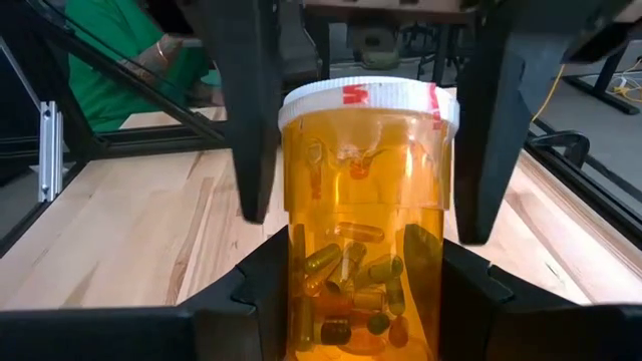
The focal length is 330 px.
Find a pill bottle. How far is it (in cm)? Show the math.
Location: (368, 125)
Edge pixels: (289, 219), (442, 219)
Apparent size = 442 - 289 = 153 px
Real size ≈ 3.8 cm
Depth = focal length · real size / apparent size = 330 · 3.8 / 153 = 8.2 cm
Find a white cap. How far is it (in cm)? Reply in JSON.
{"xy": [357, 91], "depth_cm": 7.6}
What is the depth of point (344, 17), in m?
0.124
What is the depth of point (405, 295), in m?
0.074
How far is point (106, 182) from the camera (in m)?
0.505
